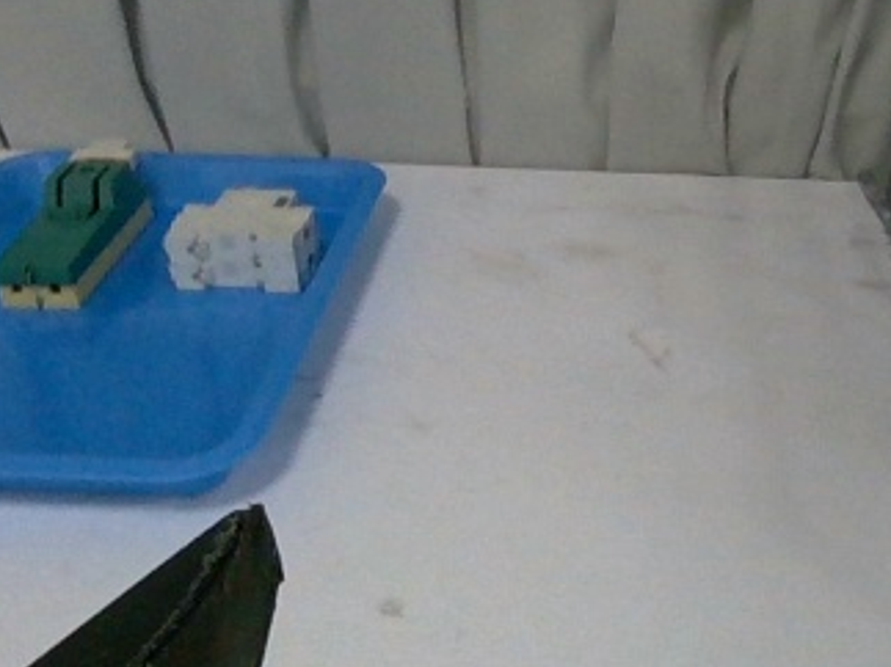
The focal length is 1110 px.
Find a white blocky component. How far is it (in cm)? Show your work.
Pixel: (252, 238)
Edges: (167, 236), (315, 241)
Size in pixels = sqrt((315 - 167)^2 + (241 - 236)^2) = 148 px
Real size: about 8.3 cm
Depth = focal length * real size / size in pixels = 1110 * 8.3 / 148 = 62.2 cm
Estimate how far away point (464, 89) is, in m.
0.767
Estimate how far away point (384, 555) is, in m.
0.463
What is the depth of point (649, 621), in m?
0.435
